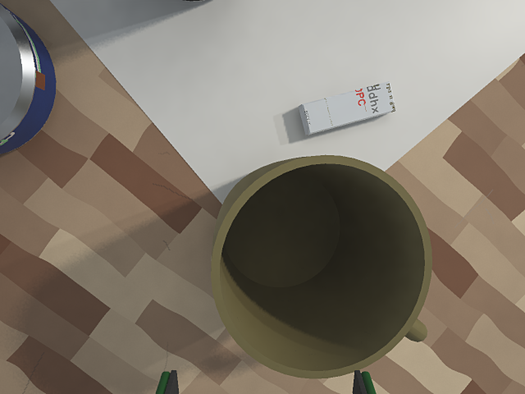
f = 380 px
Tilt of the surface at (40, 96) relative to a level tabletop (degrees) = 90
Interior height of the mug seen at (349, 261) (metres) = 0.092
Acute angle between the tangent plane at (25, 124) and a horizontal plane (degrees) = 90
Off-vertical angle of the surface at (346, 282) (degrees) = 3
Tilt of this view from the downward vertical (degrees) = 9
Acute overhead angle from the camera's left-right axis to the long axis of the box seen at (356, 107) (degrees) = 15
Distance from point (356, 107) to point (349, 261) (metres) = 0.094
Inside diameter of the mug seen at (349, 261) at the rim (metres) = 0.084
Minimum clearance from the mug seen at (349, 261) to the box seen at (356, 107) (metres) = 0.020
